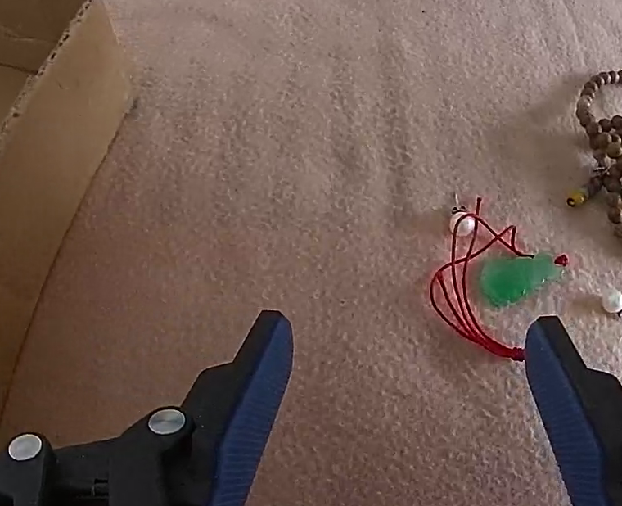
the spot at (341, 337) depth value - 0.16 metres
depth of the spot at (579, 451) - 0.08 metres
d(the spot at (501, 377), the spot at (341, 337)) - 0.05 metres
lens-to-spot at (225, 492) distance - 0.07 metres
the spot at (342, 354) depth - 0.16 metres
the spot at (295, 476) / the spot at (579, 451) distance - 0.09 metres
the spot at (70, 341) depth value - 0.16 metres
